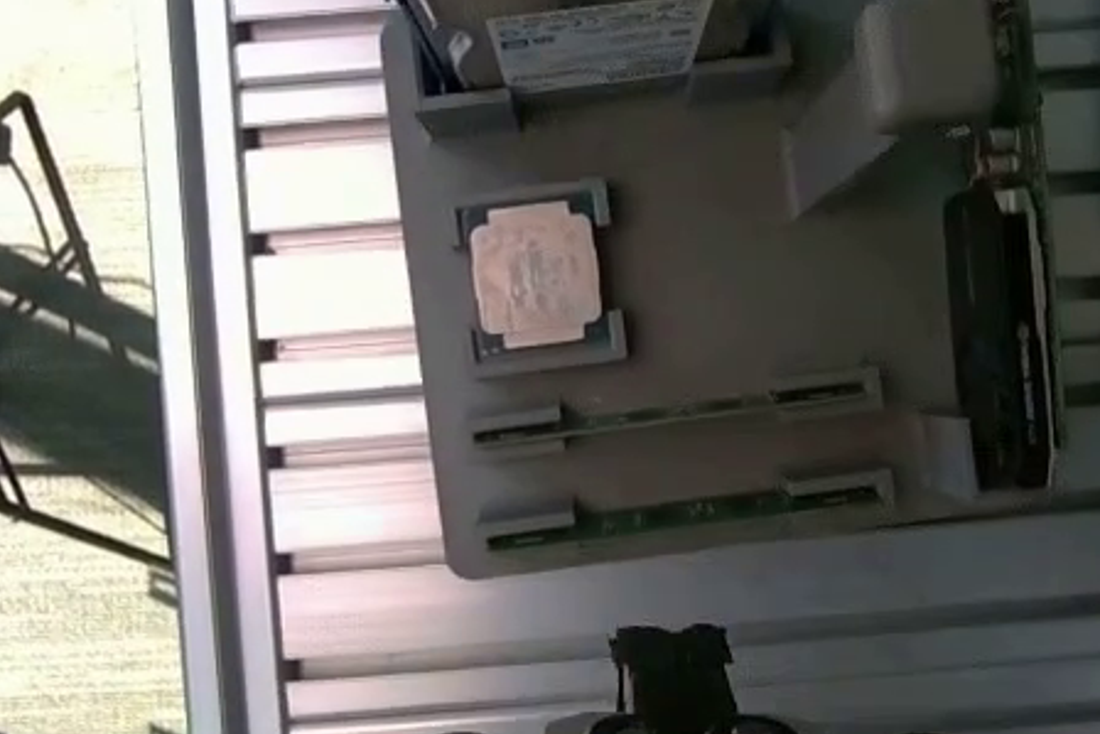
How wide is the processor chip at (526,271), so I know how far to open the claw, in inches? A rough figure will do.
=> 2 in.
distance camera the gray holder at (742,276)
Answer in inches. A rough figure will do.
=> 14 in.
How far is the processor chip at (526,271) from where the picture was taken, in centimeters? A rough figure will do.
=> 34 cm.
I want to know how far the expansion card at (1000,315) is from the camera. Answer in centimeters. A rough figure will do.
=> 29 cm.
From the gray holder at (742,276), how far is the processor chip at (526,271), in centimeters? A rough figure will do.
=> 8 cm.
